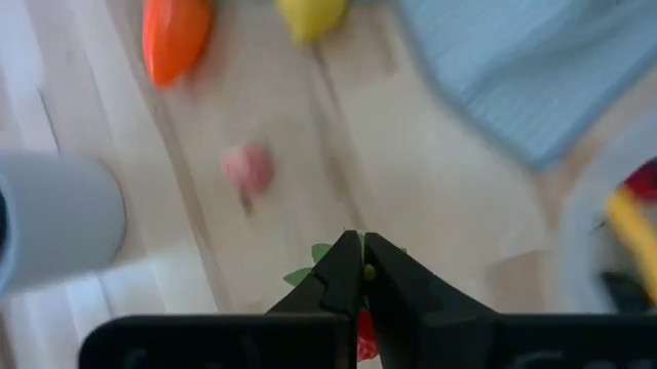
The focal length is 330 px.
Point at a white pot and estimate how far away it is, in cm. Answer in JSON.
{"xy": [65, 215], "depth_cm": 20.8}
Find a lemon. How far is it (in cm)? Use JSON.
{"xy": [311, 15], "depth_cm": 18.8}
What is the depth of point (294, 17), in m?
0.189
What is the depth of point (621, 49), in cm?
17.4
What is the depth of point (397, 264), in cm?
7.9
